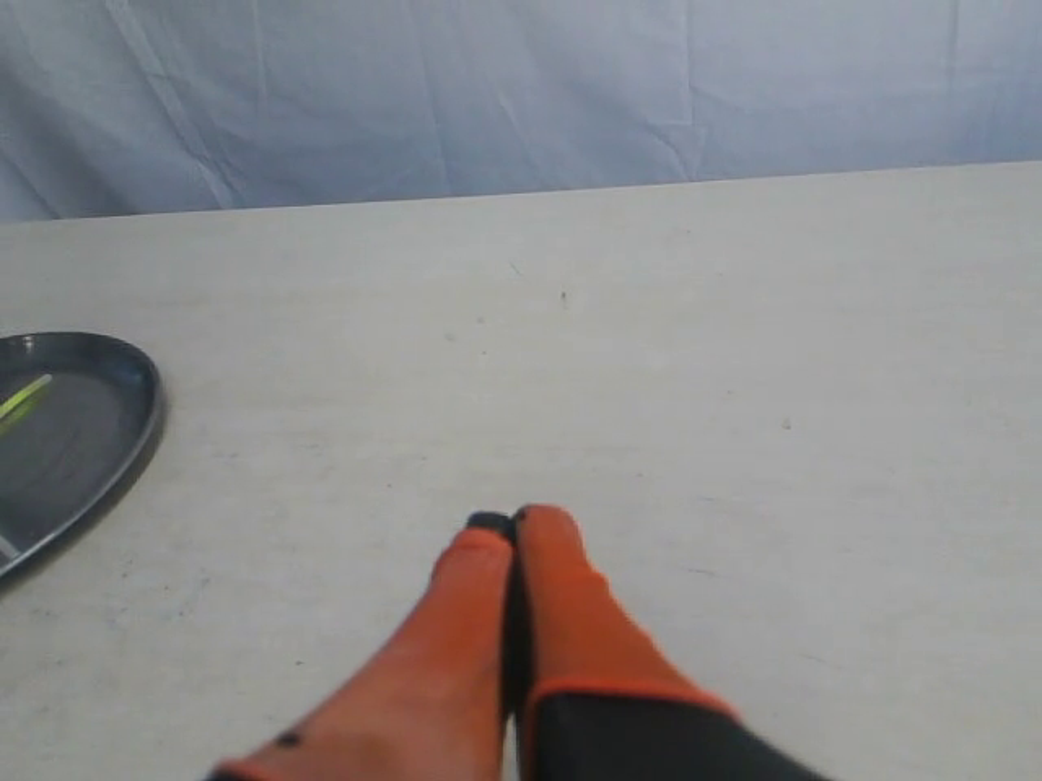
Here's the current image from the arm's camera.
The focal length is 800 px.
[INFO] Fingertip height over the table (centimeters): 17.3
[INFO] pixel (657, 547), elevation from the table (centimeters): 0.0
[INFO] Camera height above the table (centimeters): 26.7
